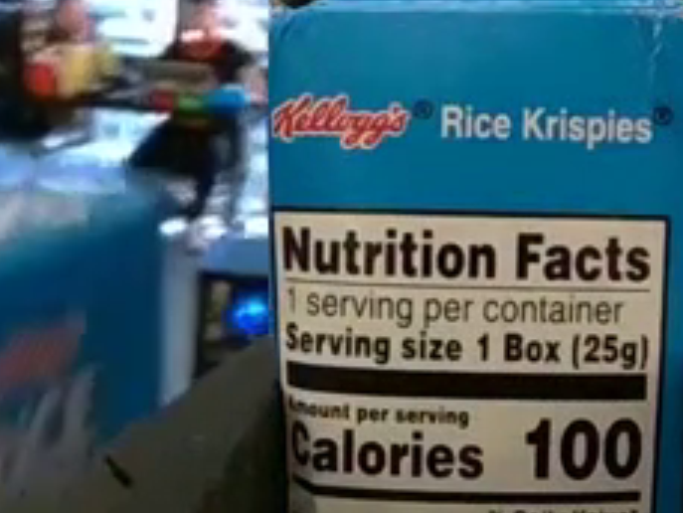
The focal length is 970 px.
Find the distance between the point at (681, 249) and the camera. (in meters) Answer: 0.084 m
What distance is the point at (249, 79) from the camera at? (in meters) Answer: 3.917 m
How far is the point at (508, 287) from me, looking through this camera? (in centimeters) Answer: 8.5 cm
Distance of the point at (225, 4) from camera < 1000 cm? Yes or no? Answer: Yes
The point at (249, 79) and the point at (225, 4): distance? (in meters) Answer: 0.506 m
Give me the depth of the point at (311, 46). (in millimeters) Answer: 82 mm
